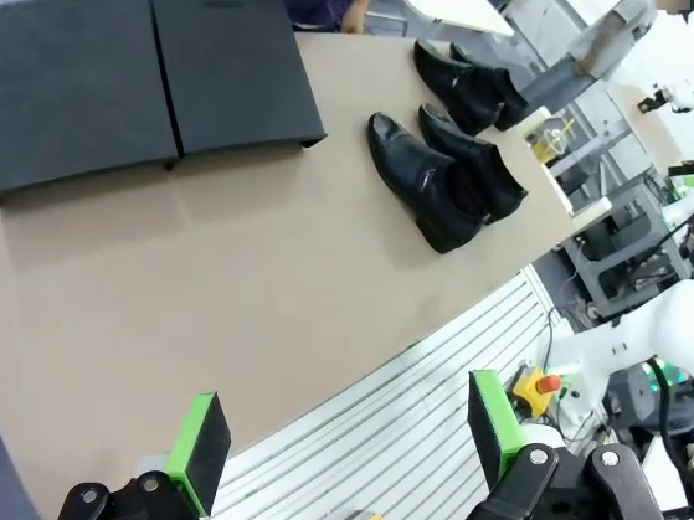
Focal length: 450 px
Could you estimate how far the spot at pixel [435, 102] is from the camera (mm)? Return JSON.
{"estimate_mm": 927}
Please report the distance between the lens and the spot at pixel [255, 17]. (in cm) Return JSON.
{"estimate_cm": 58.1}
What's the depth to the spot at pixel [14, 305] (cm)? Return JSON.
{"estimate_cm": 38.3}
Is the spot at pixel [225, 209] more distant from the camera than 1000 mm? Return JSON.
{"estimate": false}
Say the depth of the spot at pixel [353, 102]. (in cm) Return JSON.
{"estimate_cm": 78.3}
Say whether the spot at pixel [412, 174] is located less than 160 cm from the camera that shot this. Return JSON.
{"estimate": true}
